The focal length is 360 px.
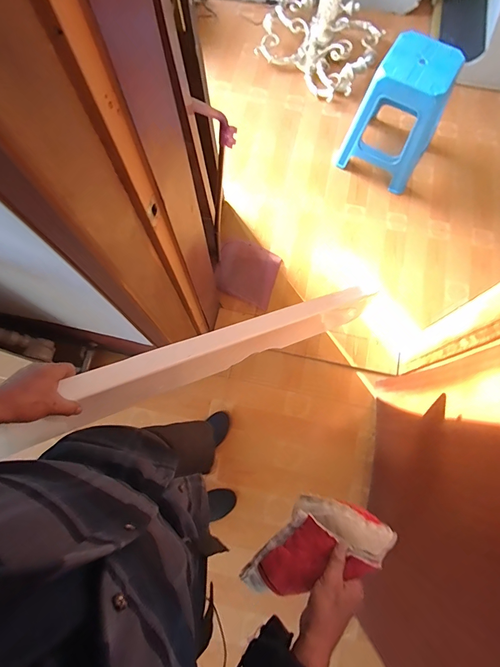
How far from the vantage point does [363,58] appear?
1920 mm

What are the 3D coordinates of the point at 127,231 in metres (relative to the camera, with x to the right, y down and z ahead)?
(-0.213, -0.177, 0.634)

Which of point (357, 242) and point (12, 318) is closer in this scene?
point (12, 318)

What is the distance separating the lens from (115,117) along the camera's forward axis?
48.3cm

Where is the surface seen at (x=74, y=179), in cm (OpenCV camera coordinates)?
(-24.8, -21.7, 51.1)

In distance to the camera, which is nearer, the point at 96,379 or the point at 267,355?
the point at 96,379

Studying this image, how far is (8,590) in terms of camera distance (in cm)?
18.4

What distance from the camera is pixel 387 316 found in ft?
5.424

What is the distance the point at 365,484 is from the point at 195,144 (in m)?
1.320

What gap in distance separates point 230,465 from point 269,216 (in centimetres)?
110.1

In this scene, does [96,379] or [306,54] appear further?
[306,54]

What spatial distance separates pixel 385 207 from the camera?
1.761 m

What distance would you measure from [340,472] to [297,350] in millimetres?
513

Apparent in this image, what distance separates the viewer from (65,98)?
0.415 m

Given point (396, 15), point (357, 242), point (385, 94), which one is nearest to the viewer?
point (385, 94)

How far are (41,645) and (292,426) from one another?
135.7 centimetres

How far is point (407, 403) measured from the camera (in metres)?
1.236

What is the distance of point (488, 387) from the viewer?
2.634 feet

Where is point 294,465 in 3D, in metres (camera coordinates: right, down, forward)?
(0.178, 0.521, 1.436)

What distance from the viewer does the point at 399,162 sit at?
162.8 cm

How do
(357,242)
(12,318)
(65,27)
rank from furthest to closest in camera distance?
(357,242), (12,318), (65,27)

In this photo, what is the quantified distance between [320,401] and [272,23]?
6.649 feet

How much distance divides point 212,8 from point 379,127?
1244mm
